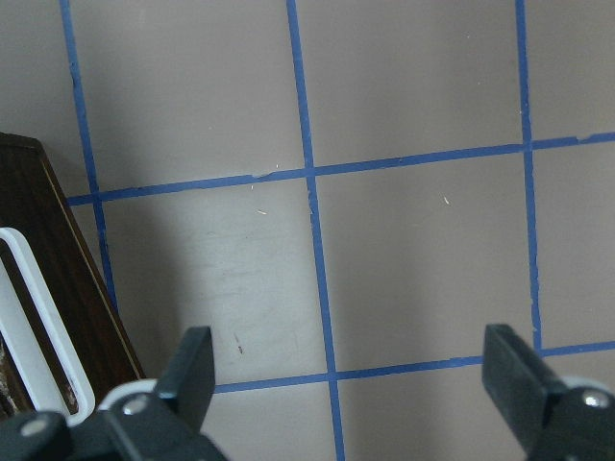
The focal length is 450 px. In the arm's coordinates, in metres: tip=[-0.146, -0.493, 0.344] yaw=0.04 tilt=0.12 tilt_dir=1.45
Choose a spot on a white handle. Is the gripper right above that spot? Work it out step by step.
White handle: at (15, 330)
Spot straight below the gripper: (327, 236)
Error right in the picture ≈ -0.235 m
Error up in the picture ≈ -0.049 m
Picture right, in the arm's axes = (cos(yaw), sin(yaw)) = (cos(0.04), sin(0.04)) = (0.999, 0.040)
Picture up, in the arm's axes = (-sin(yaw), cos(yaw)) = (-0.040, 0.999)
Move = error right × picture right + error up × picture up = -0.235 × (0.999, 0.040) + (-0.049) × (-0.040, 0.999) = (-0.233, -0.058) m
Target = tip + move = (-0.146, -0.493) + (-0.233, -0.058) = (-0.379, -0.551) m
Length of the move = √((-0.233)² + (-0.058)²) = 0.240 m
Lined up (within 0.02 m)? 0.240 ≥ 0.02, so no
